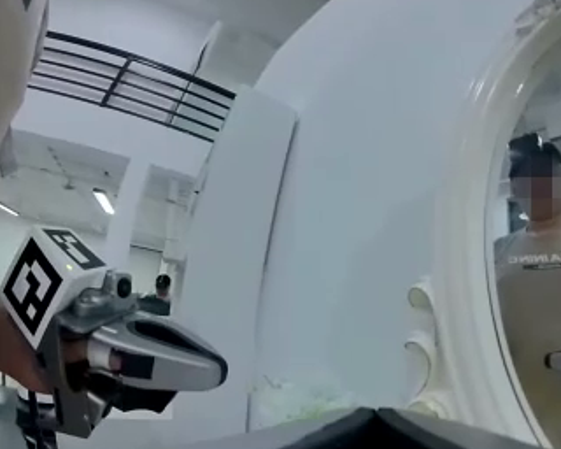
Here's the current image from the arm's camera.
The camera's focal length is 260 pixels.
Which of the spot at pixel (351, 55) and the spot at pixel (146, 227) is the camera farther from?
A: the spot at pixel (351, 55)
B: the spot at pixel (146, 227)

B

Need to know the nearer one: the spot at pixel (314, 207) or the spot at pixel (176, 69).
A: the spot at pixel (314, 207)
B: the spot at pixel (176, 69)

A

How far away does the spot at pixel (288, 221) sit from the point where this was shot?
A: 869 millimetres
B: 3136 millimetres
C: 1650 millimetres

A

